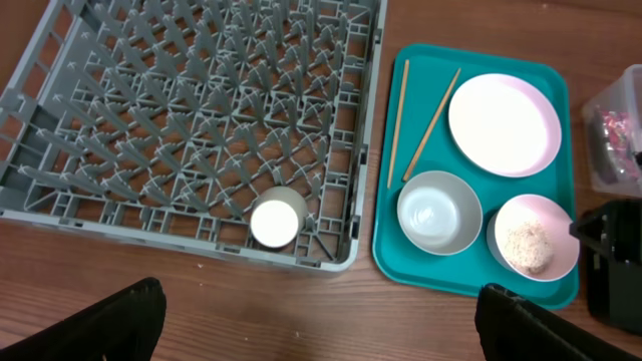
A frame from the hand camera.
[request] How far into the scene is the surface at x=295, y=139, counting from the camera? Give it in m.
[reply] 0.521 m from the camera.
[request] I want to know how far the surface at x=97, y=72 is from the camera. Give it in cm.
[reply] Close to 53.9 cm.
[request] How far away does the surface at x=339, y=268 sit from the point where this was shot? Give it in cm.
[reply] Approximately 37.3 cm.
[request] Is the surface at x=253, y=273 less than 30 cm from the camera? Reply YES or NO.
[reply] NO
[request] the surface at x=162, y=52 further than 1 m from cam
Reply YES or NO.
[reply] NO
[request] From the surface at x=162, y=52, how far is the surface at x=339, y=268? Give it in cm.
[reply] I get 42.1 cm.
